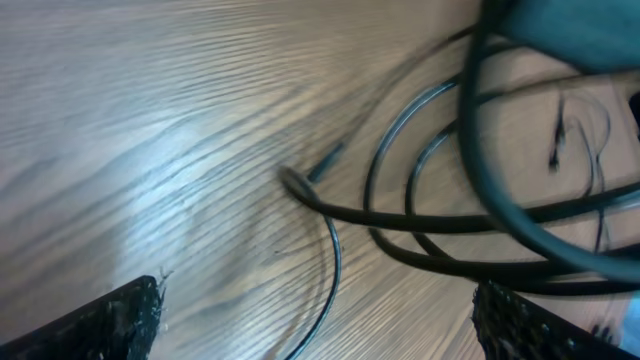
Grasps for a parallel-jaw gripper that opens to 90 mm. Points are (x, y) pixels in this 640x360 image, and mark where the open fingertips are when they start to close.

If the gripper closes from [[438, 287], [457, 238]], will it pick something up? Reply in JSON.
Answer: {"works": false, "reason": "blocked"}

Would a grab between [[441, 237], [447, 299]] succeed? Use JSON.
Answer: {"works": false, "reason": "blocked"}

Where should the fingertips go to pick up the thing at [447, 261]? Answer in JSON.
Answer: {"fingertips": [[449, 295], [459, 239]]}

